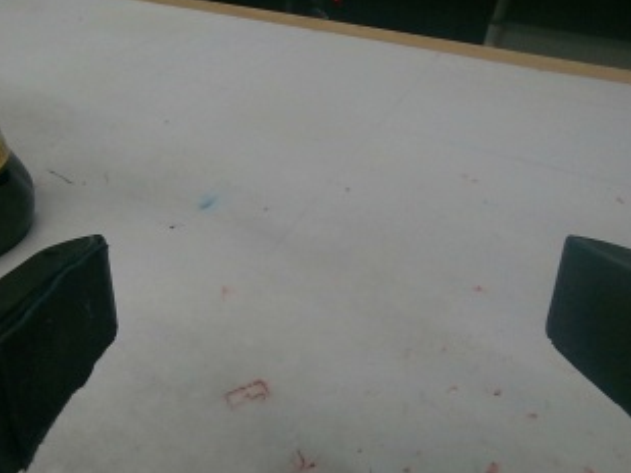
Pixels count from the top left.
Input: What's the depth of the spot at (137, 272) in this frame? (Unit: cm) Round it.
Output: 19
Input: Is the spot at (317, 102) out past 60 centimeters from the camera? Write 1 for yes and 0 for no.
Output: 0
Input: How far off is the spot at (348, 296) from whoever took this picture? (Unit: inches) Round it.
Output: 7
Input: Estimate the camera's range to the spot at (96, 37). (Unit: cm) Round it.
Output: 40
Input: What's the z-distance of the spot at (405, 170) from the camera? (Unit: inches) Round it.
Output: 10
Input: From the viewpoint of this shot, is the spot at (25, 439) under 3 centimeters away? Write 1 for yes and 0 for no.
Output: 0
